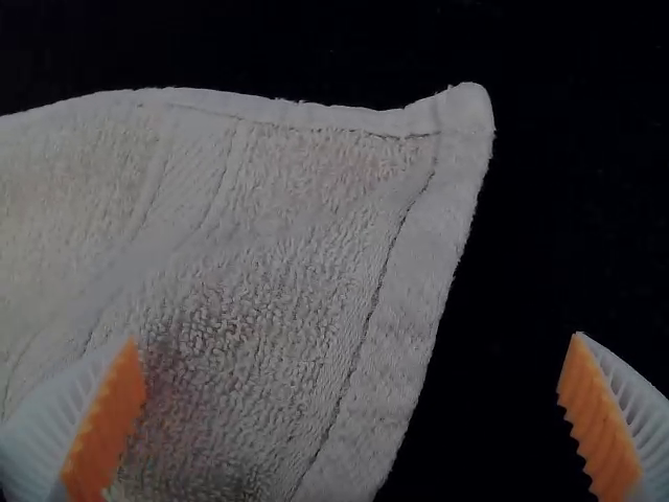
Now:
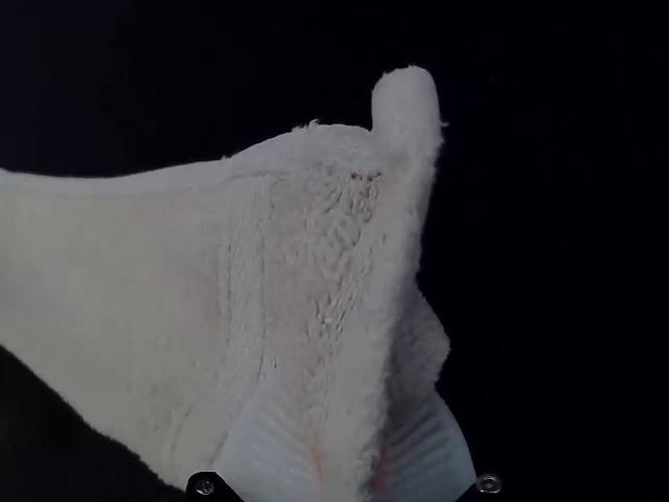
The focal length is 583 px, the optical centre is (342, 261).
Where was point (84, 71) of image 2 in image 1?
out of view
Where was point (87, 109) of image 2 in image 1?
out of view
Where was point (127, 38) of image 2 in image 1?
out of view
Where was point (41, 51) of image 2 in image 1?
out of view
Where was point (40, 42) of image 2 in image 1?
out of view
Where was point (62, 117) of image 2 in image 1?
out of view
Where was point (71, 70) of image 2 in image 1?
out of view
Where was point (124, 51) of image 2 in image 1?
out of view
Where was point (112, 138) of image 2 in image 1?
out of view
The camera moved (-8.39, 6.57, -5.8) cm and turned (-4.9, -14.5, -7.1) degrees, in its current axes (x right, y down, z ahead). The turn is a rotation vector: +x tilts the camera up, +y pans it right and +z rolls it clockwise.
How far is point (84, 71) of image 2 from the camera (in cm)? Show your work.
Match in image 1: out of view, so can't triangulate
Depth by eye ~ 32.7 cm
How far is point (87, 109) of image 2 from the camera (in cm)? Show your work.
Match in image 1: out of view, so can't triangulate
Depth by eye ~ 31.1 cm
